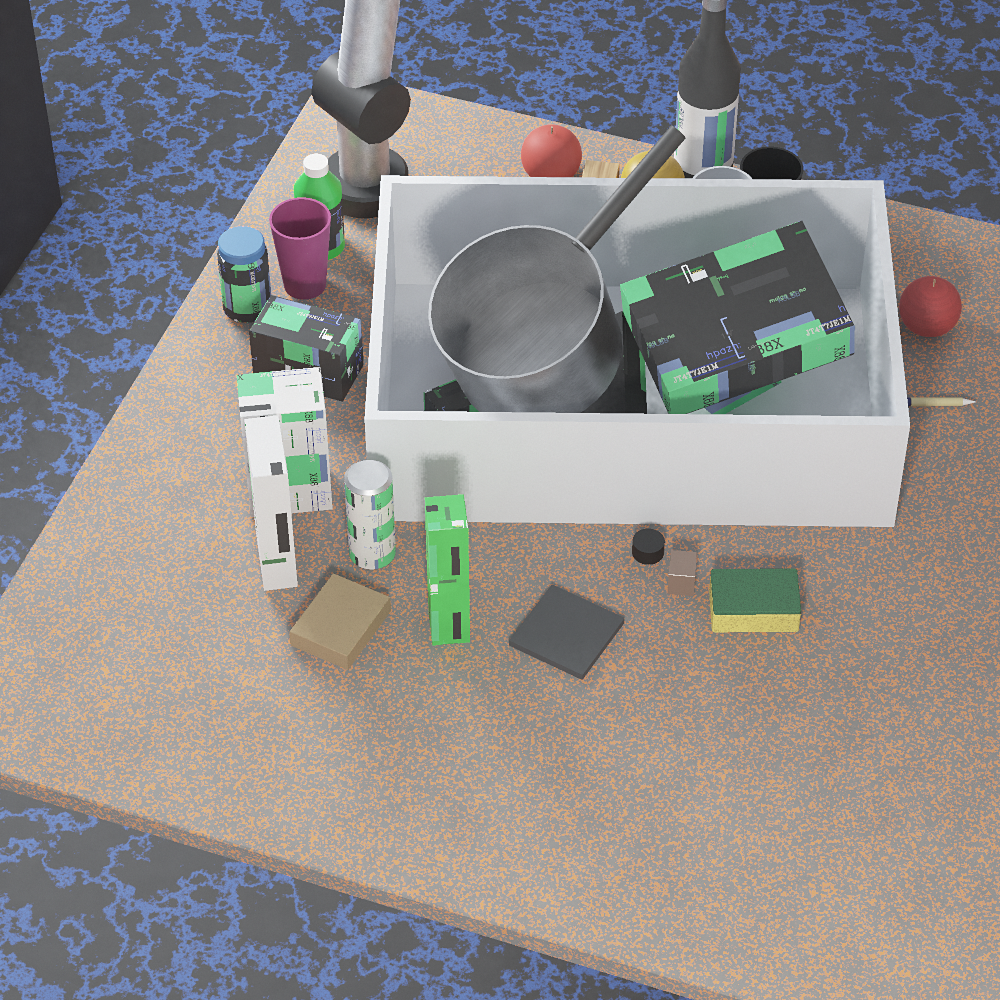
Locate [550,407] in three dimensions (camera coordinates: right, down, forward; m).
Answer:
(0.056, -0.103, 3.105)

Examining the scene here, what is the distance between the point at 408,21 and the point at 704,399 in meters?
2.221

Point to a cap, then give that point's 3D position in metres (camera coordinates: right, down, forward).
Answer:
(648, 546), at (0.167, 0.052, 3.146)

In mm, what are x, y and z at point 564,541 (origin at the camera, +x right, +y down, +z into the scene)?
(73, 47, 3179)

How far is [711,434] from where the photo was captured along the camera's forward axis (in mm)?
3082

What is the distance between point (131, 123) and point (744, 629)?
7.524 ft

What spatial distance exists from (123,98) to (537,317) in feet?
6.741

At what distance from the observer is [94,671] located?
305.6 centimetres

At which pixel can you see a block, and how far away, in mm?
[682, 573], 3102 mm

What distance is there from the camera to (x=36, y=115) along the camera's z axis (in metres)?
4.669

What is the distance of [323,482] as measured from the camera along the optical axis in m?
3.175

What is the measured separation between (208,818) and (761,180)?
1.029 meters

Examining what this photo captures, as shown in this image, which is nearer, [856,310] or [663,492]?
[663,492]

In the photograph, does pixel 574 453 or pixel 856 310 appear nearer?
pixel 574 453

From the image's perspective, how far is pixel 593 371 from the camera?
121.93 inches

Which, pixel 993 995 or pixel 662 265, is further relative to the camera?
pixel 662 265

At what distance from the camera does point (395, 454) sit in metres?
3.115

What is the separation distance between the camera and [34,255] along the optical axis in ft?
15.700

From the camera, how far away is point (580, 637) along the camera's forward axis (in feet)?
10.086
